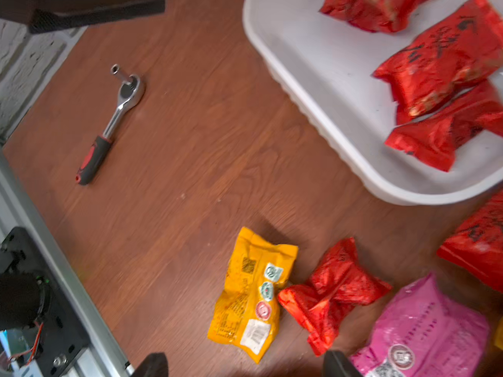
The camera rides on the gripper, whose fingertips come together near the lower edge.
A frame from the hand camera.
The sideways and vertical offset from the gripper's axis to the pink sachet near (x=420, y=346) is 12.0 centimeters right and 6.5 centimeters down.
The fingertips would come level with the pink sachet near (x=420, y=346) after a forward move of 6.3 centimeters.
